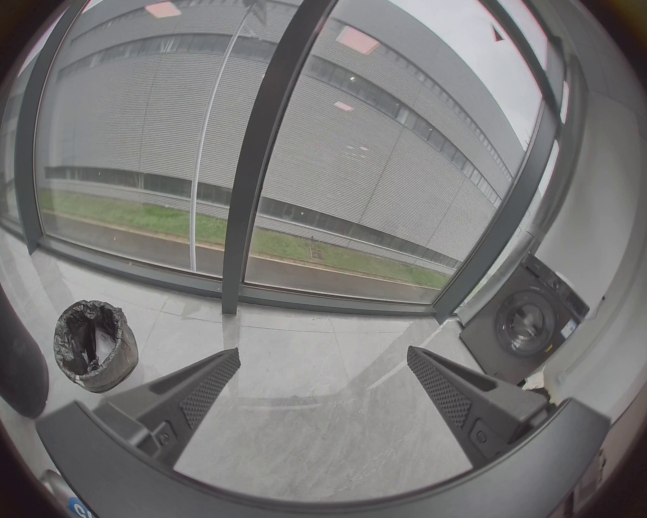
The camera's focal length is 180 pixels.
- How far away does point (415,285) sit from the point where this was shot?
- ~1.078 metres
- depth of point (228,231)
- ~0.508 metres
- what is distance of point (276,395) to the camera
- ~0.504 metres
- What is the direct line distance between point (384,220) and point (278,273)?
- ~0.539 metres
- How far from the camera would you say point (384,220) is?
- ~0.751 metres
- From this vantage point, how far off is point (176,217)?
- ~0.593 metres
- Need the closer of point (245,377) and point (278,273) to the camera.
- point (245,377)
